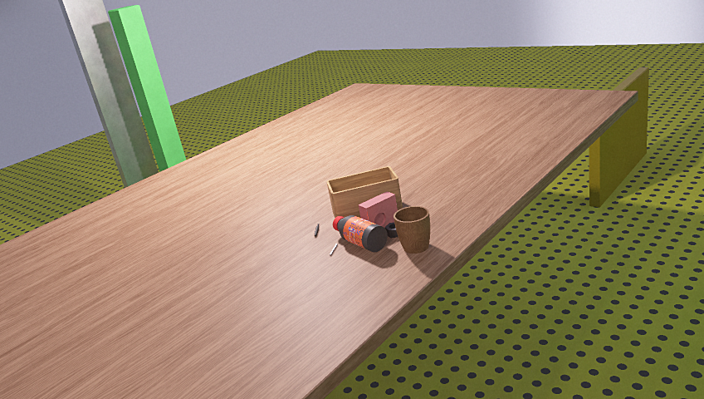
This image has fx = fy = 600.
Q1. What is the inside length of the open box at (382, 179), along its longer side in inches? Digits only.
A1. 5.3

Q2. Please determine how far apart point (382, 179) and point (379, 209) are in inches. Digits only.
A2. 5.3

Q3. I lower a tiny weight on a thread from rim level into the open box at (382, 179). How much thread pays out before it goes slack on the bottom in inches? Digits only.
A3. 2.8

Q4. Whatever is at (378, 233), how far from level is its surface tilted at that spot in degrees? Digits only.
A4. 90

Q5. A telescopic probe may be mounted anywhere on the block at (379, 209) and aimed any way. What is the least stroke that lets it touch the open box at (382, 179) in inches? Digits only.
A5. 0.5

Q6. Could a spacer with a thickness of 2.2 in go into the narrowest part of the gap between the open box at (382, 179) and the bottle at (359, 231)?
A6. Nope.

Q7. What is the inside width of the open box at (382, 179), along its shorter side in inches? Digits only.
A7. 2.8

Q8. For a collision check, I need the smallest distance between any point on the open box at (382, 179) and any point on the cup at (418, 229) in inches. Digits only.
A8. 5.0

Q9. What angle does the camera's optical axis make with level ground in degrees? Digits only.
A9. 24

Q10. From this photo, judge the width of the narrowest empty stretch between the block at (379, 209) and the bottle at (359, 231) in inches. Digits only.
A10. 0.3

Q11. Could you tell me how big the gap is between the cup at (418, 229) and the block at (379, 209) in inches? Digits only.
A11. 3.1

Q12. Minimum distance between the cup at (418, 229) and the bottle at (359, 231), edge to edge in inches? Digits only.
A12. 0.9

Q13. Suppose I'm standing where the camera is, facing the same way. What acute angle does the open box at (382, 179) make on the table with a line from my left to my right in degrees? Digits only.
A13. 11

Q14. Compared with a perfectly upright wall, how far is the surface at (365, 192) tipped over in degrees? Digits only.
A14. 0

